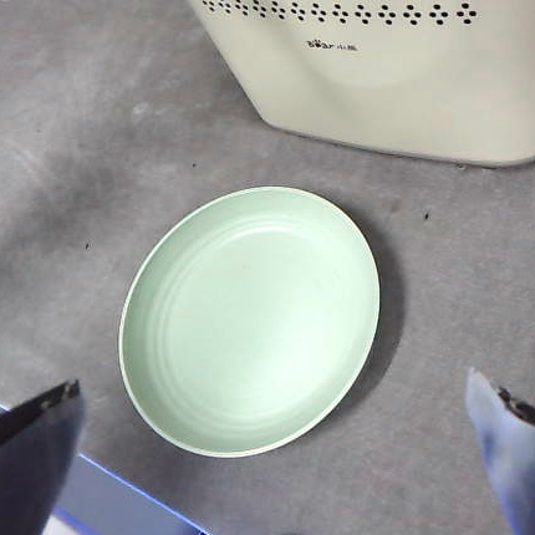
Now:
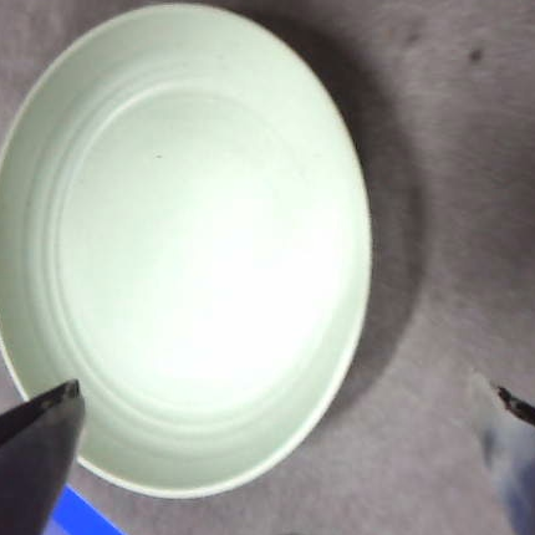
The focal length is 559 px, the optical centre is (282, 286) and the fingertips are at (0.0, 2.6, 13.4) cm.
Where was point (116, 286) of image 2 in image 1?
[207, 342]
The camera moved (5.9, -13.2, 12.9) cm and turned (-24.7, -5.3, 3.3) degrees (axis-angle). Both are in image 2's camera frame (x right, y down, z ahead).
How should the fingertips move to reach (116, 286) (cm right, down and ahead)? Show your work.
Match in image 1: (207, 342)
Lens distortion: small
With the camera's turn undone = (207, 342) rotated by (24.7, 5.3, -3.3) degrees = (254, 97)
Parallax in y = 97 - 286 = -189 px
Pixels from centre = 97 - 286 = -189 px
Depth = (focal length * move down - pixels from centre * move ahead) / parallax = (559 * (-13.2) - (-189) * 12.9) / (-189) = (-7378.8 - (-2438.1)) / (-189) = -4940.7 / (-189) = 26.1 cm
Right of the camera = (x - centre x) * depth / focal length = (116 - 282) * 26.1 / 559 = -7.8 cm
Down from the camera = (y - centre y) * depth / focal length = (286 - 286) * 26.1 / 559 = 0.0 cm
From the fingertips = (right, down, depth) - fingertips = (-7.8, 0.0, 26.1) - (0.0, 2.6, 13.4) = (-7.8, -2.6, 12.7) cm
Between the fingers? no
